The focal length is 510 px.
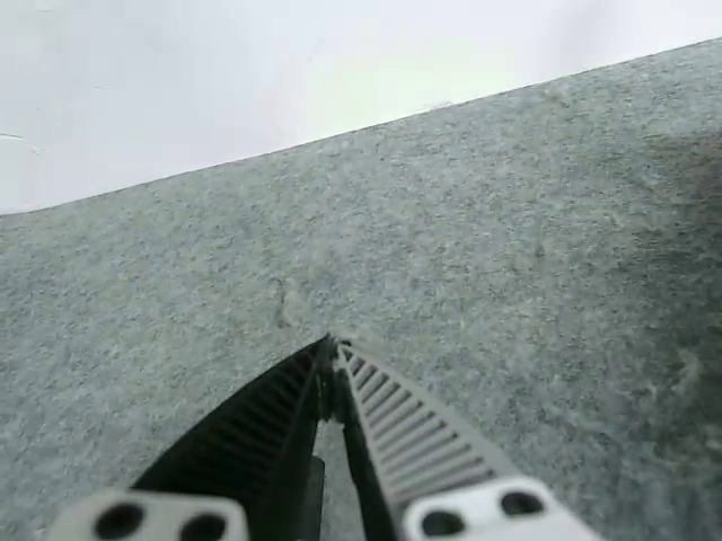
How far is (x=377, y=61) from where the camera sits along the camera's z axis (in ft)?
1.33

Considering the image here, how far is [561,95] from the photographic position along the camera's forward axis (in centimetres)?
39.1

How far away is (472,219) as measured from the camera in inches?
12.18

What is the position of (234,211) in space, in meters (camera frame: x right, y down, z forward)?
(-0.097, -0.046, 0.390)

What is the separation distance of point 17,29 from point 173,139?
0.13m

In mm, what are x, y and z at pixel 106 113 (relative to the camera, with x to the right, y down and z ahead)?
(-214, -133, 430)

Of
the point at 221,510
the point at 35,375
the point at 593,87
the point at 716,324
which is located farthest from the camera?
the point at 593,87

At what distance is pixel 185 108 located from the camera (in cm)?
42.8

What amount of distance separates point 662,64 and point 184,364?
40.0 cm

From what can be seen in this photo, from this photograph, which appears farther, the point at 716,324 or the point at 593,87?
the point at 593,87

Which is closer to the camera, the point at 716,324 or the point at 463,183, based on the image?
the point at 716,324

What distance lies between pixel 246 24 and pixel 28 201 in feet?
0.91

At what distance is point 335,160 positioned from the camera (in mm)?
408

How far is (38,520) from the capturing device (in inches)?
9.08

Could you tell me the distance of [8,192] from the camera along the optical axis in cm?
47.8

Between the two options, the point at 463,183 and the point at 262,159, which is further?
the point at 262,159

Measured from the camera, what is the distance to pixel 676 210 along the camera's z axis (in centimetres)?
27.0

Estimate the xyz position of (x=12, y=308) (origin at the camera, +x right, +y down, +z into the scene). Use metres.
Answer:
(-0.253, 0.027, 0.371)

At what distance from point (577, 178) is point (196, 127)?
308 mm

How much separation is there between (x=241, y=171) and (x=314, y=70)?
103 millimetres

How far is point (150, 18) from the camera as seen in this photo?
383 mm

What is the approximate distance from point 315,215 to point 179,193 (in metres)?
0.15

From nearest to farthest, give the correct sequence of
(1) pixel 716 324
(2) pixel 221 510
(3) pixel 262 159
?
1. (2) pixel 221 510
2. (1) pixel 716 324
3. (3) pixel 262 159
